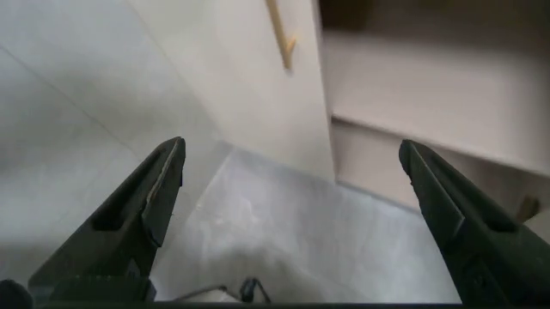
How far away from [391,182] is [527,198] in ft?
0.895

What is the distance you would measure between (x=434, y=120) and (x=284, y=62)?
1.004 feet

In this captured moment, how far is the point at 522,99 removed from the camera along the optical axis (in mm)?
482

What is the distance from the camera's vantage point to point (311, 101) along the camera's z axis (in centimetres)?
47.8

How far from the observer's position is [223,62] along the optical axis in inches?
20.12

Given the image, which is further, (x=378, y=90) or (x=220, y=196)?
(x=220, y=196)

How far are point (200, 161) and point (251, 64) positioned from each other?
52.2cm

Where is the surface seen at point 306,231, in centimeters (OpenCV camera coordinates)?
(9.8, 23.8, 85.1)

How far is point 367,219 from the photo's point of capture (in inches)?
31.99

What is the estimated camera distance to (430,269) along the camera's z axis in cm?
71.8

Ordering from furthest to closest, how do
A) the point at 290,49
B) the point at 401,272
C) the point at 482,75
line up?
the point at 401,272
the point at 482,75
the point at 290,49

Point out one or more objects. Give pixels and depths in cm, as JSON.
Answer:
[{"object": "gold handle", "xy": [282, 39], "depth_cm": 36.0}]

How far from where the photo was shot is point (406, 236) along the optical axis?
0.765 meters

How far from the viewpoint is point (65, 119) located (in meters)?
0.546

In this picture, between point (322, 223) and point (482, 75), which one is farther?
point (322, 223)

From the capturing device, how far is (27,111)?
49.3 cm

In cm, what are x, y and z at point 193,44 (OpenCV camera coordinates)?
(-14.9, -20.2, 51.8)

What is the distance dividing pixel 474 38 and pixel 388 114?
0.827 feet
